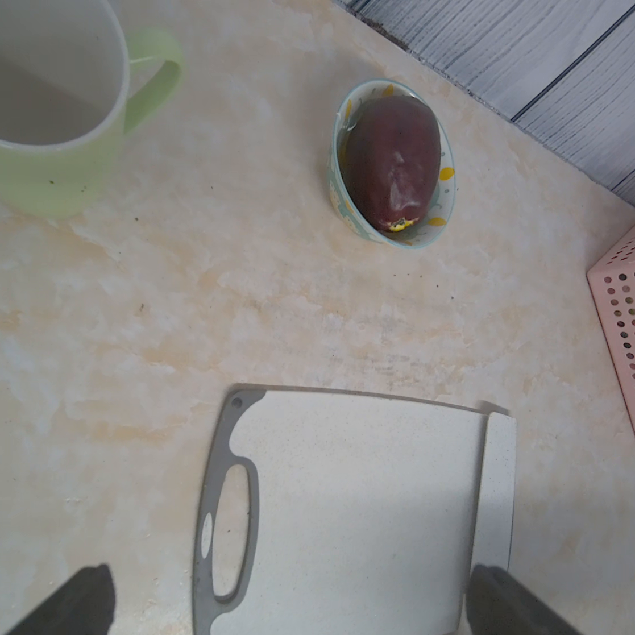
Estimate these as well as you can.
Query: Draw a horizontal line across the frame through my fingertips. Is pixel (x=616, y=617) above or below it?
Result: below
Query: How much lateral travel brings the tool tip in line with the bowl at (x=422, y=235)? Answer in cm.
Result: right 12.0 centimeters
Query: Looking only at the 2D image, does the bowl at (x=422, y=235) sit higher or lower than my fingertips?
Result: higher
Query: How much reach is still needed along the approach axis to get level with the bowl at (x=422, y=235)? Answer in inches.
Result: 10.1 inches
